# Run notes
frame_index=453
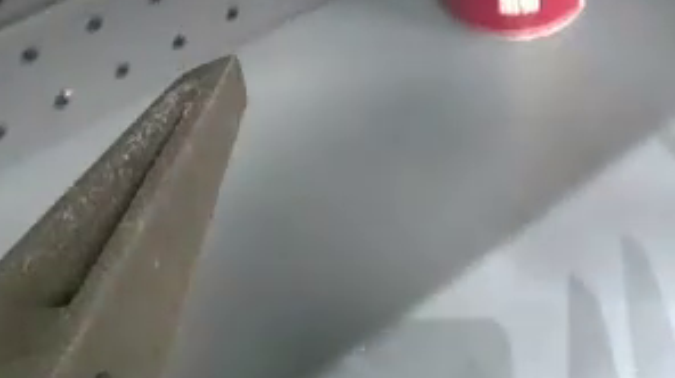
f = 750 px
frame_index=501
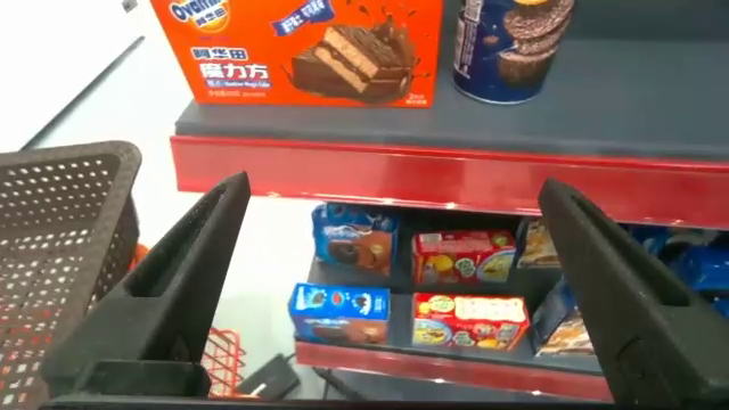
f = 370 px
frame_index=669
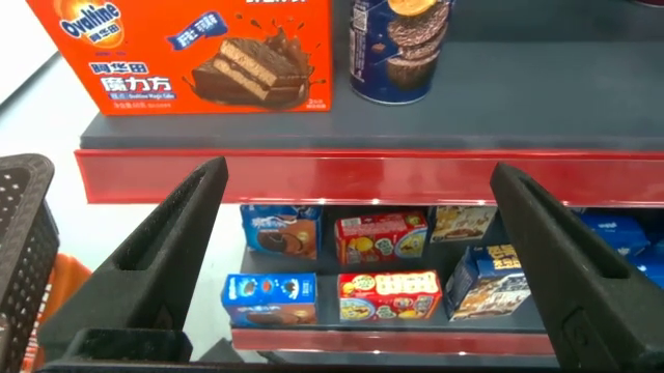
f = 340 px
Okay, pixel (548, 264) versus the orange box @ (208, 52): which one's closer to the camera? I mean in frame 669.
pixel (548, 264)
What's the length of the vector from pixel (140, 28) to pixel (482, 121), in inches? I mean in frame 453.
about 5.4 in
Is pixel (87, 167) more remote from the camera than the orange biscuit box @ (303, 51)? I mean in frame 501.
yes
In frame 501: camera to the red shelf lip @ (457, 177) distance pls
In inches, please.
about 9.3 in
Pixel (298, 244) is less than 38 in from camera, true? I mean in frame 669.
yes
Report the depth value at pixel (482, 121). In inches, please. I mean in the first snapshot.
about 11.0 in
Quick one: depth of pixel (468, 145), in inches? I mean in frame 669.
about 9.1 in
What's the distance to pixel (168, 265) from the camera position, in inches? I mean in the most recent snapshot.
about 3.3 in
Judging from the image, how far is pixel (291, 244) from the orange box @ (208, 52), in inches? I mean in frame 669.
about 16.5 in
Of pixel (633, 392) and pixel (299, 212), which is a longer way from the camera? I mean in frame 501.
pixel (299, 212)
